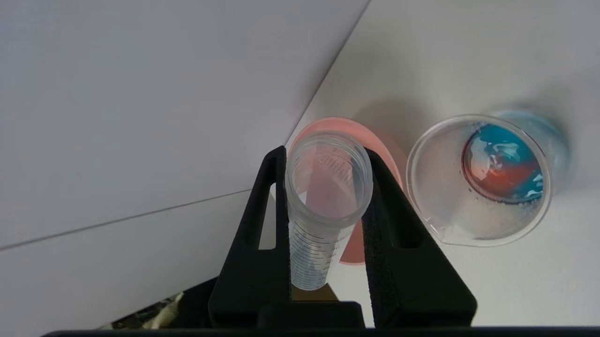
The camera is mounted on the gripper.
Question: Please tell me the depth of the surface at (216, 105) as seen from the camera. Answer in a sentence.
Answer: It's about 320 mm away.

Question: depth of the surface at (427, 275)
Tell me briefly.
Answer: Depth: 70 mm.

Question: By what amount is the surface at (497, 267) deeper than the surface at (444, 290)? Tell me briefly.
Answer: 209 mm more distance.

Question: Looking at this photo, what's the depth of the surface at (96, 26)? Tell me briefly.
Answer: Somewhere near 201 mm.

Question: Which one is less deep in the scene, the surface at (399, 293) or the surface at (111, 58)? Answer in a sentence.
Answer: The surface at (399, 293) is closer to the camera.

Question: What's the straight distance from the surface at (96, 26) over to the surface at (444, 290)? Answer in a sentence.
Answer: I get 247 mm.

Question: Between the surface at (427, 275) and the surface at (216, 105), how far is it? Answer in a sentence.
Answer: They're about 290 mm apart.

Question: For the log: distance between the surface at (399, 293) and the surface at (111, 58)? Tell me briefly.
Answer: Around 248 mm.

